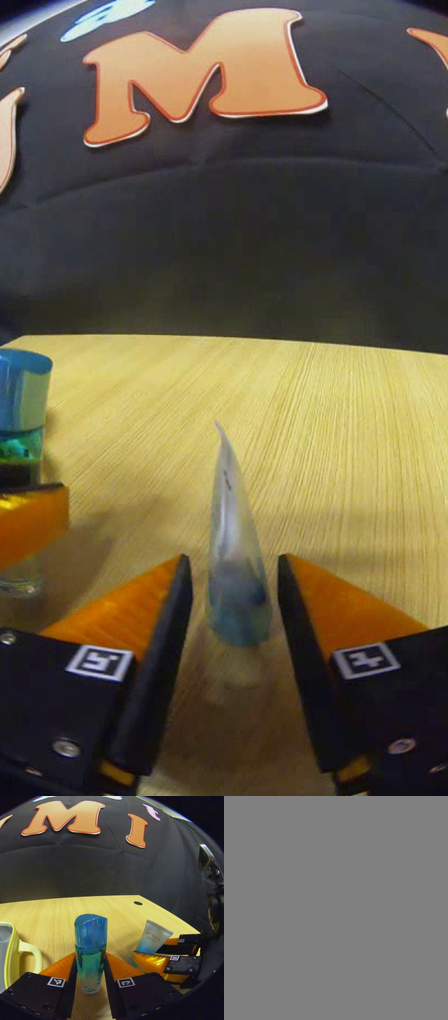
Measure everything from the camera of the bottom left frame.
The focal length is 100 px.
Input: checking depth order, the wooden table at [48, 914] or the spot at pixel [117, 899] nearer the camera?
Output: The wooden table at [48, 914].
Input: Let me know the depth of the spot at pixel [153, 900].
Output: 0.847 m.
Input: How far are the spot at pixel [153, 900] and the wooden table at [48, 914] from each other?
Output: 0.813 m.
Input: I want to know how far the spot at pixel [65, 963] is from the camera.
Output: 0.093 m.
Input: What is the true 3D distance from the spot at pixel [54, 949] to the spot at pixel [18, 882]?
Output: 0.417 m.
Input: Camera distance of the spot at pixel [18, 882]?
Output: 0.303 m.
Input: For this image, determine the depth of the spot at pixel [128, 854].
Output: 0.492 m.
